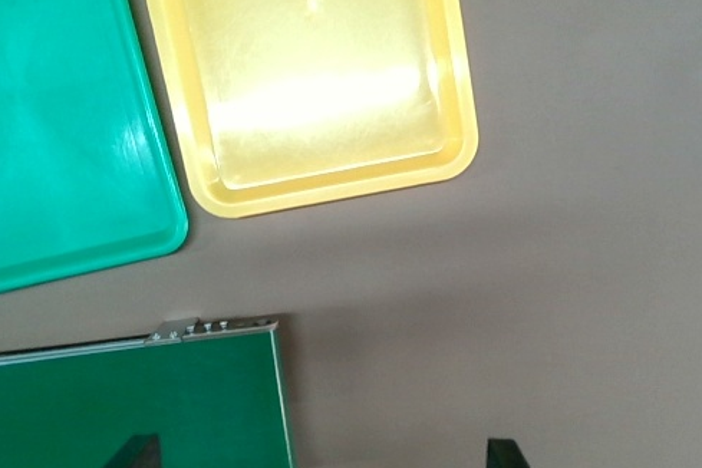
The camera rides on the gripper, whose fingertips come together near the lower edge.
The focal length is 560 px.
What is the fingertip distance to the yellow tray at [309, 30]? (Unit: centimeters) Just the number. 43.1
